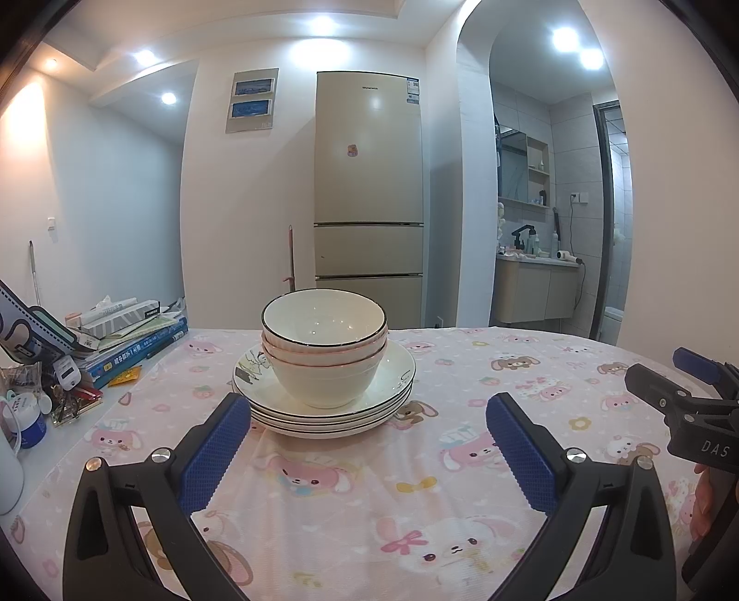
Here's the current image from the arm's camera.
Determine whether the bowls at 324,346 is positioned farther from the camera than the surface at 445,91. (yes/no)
no
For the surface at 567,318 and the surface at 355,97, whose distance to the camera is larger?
the surface at 567,318
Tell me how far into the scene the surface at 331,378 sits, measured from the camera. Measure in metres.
0.23 meters
